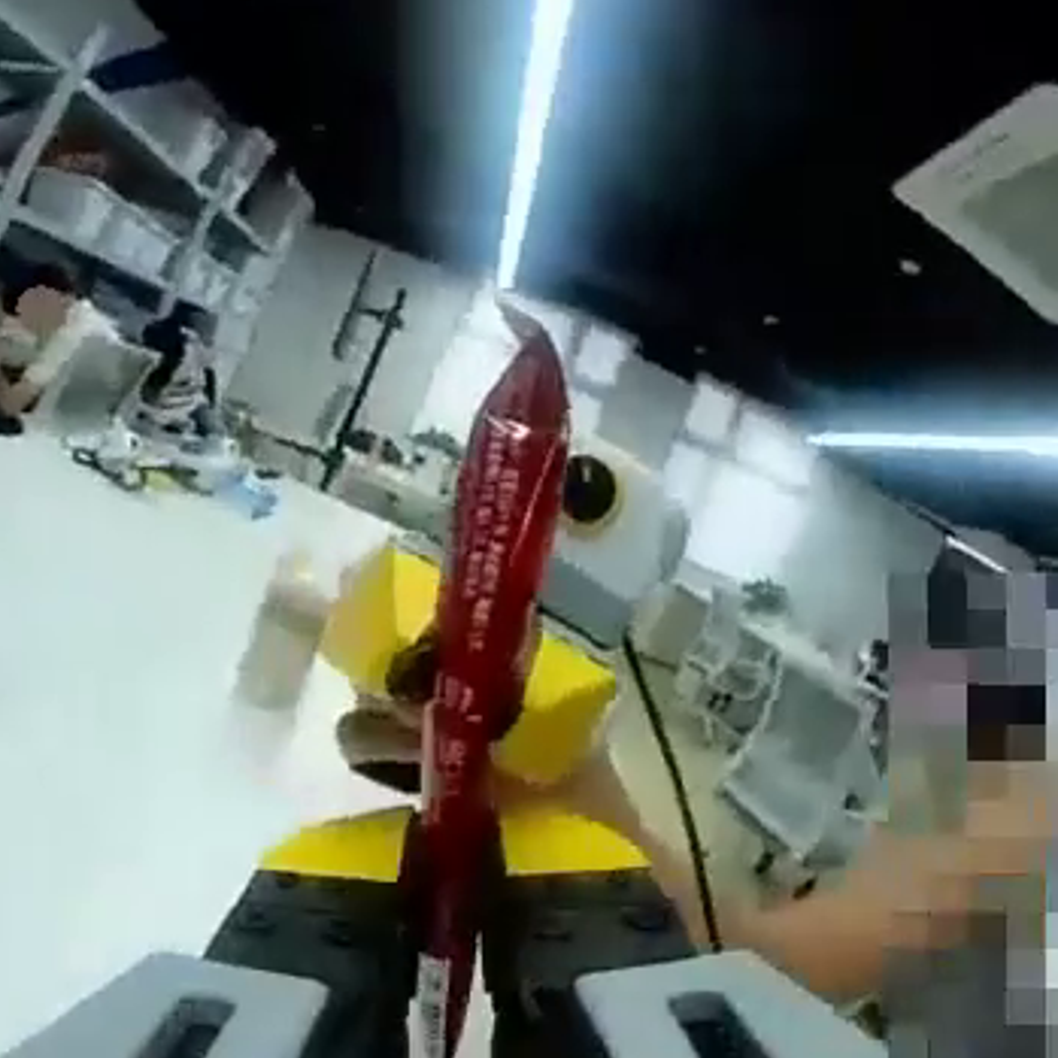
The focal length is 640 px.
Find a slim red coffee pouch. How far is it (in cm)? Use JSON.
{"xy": [504, 498], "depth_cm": 8.8}
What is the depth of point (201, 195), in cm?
285.5
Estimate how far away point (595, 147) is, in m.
2.612
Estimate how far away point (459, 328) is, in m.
5.099
